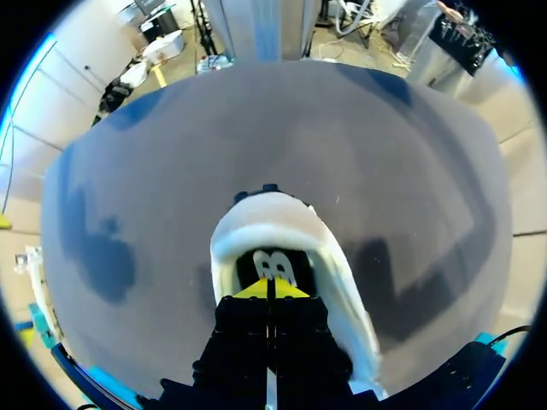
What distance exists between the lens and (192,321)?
173 mm

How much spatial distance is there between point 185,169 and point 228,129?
71mm

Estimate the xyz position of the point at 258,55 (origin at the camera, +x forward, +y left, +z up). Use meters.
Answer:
(0.424, 0.044, 0.498)

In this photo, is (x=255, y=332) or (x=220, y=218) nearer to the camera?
(x=255, y=332)

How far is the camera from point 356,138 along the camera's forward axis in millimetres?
193

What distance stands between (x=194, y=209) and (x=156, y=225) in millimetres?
58

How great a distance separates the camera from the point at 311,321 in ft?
0.226

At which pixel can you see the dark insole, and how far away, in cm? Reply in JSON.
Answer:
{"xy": [272, 264], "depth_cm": 13.2}

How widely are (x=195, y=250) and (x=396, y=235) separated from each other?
0.233m

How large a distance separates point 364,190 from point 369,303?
0.438 feet

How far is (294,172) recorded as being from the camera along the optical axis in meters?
0.190

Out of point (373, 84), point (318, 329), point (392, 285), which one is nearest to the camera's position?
point (318, 329)

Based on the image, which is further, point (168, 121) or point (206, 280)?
point (168, 121)

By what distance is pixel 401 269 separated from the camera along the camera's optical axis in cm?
17.1

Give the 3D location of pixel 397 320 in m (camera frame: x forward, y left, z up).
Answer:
(0.162, -0.165, -0.148)

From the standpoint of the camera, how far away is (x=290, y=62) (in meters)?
0.213

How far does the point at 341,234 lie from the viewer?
0.180 m

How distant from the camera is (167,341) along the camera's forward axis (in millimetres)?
169
